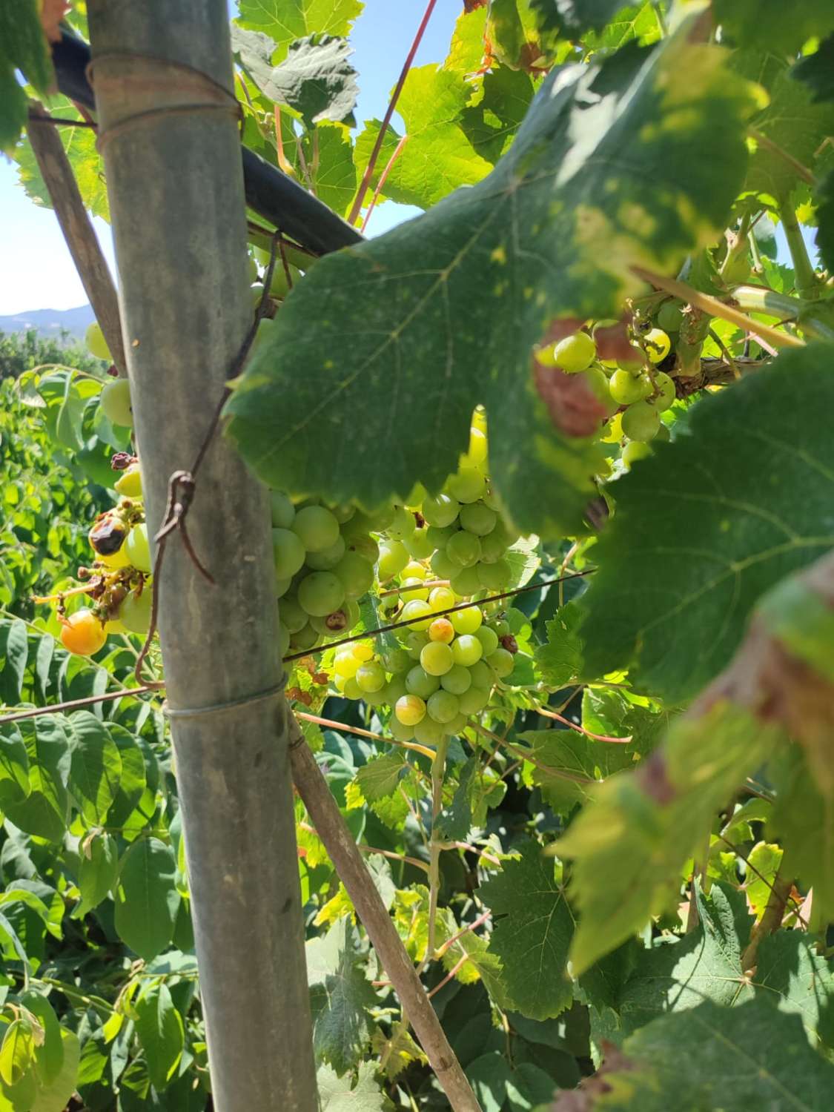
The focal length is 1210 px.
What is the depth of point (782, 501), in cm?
36.2
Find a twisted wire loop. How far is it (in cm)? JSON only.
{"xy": [155, 87], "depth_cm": 41.4}
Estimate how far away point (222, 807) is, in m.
0.468
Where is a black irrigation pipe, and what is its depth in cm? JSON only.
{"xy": [257, 169], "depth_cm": 46.4}
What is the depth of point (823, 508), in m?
0.357
